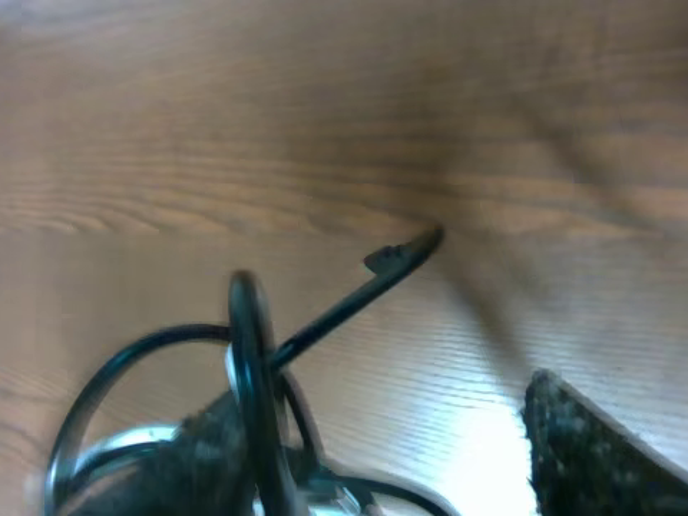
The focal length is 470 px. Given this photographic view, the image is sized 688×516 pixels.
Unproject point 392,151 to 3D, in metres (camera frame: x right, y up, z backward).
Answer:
(0.030, 0.066, -0.284)

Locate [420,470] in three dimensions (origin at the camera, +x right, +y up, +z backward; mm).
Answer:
(47, -129, -278)

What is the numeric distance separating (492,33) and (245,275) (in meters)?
0.232

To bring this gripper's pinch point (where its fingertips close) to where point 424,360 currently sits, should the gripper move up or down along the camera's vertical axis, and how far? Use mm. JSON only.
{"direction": "down", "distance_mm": 27}

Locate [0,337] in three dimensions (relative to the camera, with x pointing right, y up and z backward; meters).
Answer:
(-0.412, -0.096, -0.595)

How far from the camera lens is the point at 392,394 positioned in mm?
288

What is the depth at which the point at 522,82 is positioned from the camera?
0.782ft

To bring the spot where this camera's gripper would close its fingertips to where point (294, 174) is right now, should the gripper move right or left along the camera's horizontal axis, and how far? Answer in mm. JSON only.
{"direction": "left", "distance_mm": 42}

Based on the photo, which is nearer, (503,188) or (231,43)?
(503,188)

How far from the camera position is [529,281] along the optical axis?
23.9 centimetres

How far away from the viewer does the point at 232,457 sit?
0.294 feet

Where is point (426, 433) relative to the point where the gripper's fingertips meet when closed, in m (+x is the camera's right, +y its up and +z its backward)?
(0.042, -0.071, -0.181)

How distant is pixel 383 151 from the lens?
0.288 metres

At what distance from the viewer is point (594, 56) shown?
0.218 metres

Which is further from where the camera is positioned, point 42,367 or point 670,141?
point 42,367

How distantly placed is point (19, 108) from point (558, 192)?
23.37 inches

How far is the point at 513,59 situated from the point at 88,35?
426mm

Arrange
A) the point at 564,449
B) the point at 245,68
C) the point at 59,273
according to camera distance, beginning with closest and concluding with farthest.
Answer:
the point at 564,449
the point at 245,68
the point at 59,273

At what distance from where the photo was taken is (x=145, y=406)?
1.422 ft

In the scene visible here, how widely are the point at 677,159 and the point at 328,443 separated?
0.264 meters

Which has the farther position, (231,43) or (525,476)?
(231,43)

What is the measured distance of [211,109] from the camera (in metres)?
0.376

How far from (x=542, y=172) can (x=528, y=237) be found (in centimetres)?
3.4

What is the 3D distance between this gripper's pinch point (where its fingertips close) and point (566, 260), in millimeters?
174

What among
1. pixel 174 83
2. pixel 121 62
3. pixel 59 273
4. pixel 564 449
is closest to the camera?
pixel 564 449

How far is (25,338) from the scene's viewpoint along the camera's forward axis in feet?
1.843

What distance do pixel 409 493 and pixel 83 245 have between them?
1.289ft
